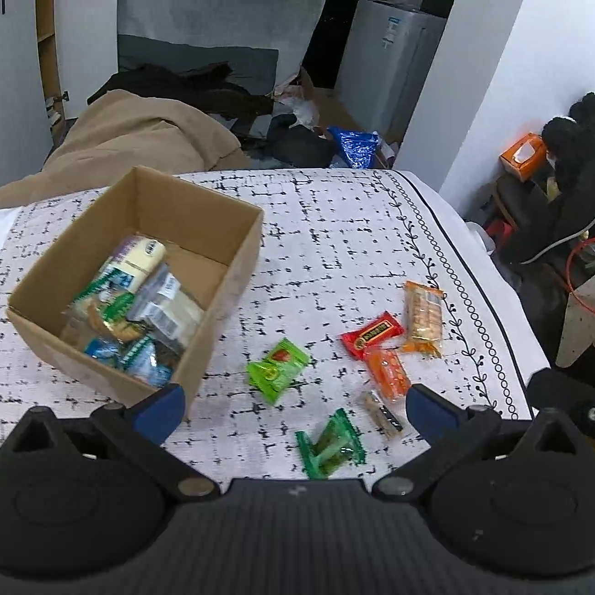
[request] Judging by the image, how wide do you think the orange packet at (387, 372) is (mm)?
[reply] I'd put it at 31mm.
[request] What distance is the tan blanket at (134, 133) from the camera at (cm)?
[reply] It's roughly 62.6cm from the lens.
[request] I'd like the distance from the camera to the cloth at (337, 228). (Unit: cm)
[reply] Its depth is about 44.9cm.
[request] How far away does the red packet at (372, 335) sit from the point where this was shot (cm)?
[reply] It's about 33.8cm away.
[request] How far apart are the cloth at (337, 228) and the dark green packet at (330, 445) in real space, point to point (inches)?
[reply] 11.3in
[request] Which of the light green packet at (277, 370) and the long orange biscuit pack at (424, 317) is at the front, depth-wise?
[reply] The light green packet, by the look of it.
